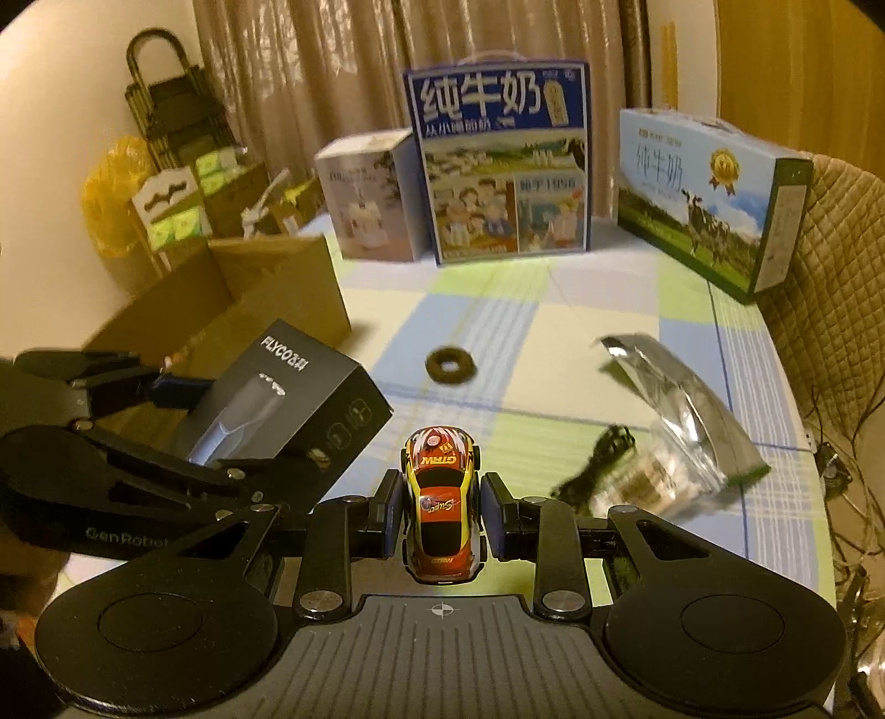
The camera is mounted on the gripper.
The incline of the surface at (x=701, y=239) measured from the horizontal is 90 deg.
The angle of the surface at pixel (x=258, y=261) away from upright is 3 deg.
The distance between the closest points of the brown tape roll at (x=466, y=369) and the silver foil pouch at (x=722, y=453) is 12.2 cm.
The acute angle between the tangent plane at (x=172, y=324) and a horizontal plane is 89 deg.
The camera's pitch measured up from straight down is 50 deg.
